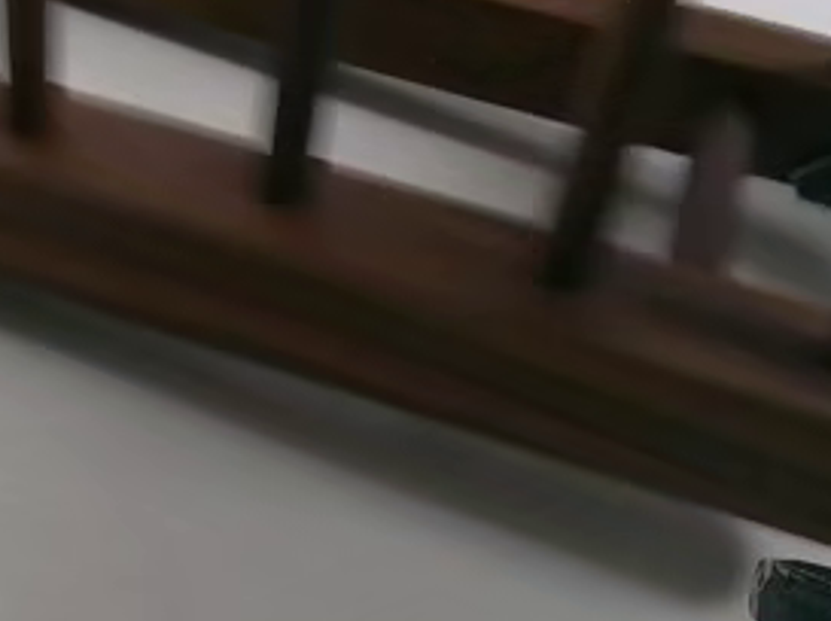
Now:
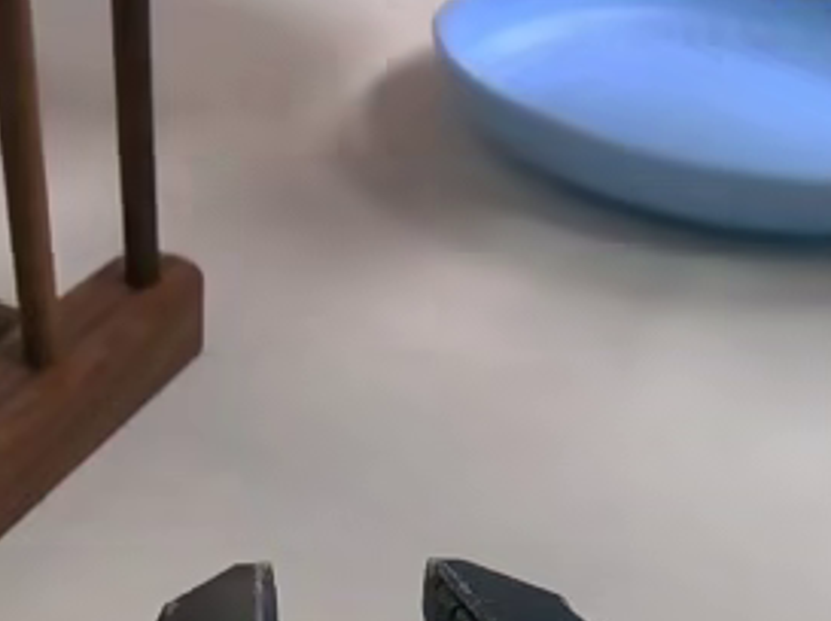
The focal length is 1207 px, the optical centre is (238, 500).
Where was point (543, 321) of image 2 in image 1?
out of view
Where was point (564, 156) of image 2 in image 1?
out of view
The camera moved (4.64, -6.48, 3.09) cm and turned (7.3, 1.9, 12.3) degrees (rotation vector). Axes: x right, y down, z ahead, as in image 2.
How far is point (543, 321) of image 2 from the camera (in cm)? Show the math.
Same point in image 1: out of view, so can't triangulate
Depth ≈ 30.6 cm
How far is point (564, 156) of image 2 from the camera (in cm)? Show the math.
Same point in image 1: out of view, so can't triangulate
Depth ≈ 33.8 cm
